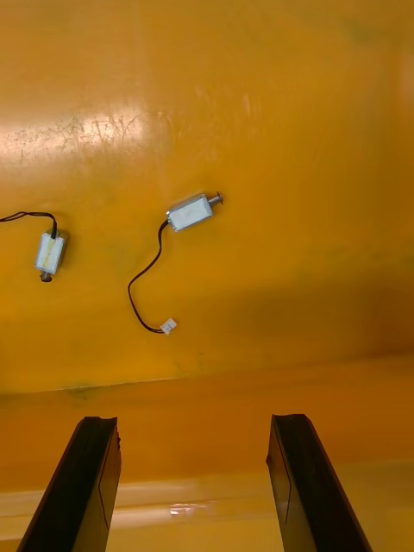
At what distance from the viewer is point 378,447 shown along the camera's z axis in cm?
14.9

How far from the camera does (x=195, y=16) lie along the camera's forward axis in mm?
146

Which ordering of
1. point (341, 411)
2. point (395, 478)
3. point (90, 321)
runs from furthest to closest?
point (90, 321)
point (341, 411)
point (395, 478)

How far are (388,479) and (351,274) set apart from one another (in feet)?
0.32

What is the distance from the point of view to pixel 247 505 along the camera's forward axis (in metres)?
0.15

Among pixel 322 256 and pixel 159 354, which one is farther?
pixel 159 354

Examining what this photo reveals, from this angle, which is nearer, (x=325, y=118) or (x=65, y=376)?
(x=325, y=118)

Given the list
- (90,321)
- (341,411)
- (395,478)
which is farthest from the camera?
(90,321)

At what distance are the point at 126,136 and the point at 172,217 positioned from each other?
4.5 cm

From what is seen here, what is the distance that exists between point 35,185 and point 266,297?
5.31 inches

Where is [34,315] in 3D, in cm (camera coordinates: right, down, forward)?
(-9.5, 2.8, 19.6)

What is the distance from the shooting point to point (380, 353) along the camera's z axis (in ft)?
0.66

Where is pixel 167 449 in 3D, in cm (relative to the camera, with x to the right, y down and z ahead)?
(-1.5, 8.9, 16.5)

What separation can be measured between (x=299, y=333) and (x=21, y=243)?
163 millimetres

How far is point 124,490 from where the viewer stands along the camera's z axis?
5.97 inches

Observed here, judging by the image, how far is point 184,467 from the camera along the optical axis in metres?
0.15

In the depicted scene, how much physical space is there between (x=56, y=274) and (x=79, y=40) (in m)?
0.12

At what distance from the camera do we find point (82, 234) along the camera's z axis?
0.18 metres

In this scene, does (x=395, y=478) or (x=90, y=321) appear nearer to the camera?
(x=395, y=478)

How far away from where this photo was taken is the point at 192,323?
0.644 ft

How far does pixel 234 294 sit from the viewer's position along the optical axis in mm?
190

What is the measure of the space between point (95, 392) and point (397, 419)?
167mm

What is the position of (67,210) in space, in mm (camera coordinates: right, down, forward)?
(-68, -30, 175)
